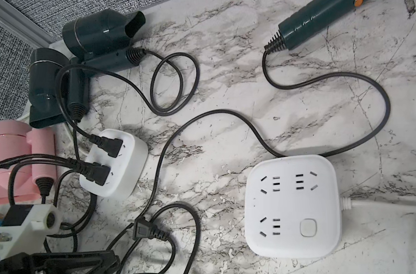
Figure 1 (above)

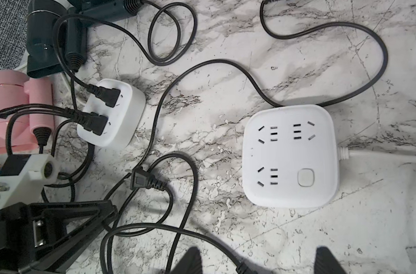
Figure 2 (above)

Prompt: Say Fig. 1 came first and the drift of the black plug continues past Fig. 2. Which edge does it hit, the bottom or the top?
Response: the top

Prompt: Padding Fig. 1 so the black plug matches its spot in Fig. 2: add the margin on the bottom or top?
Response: bottom

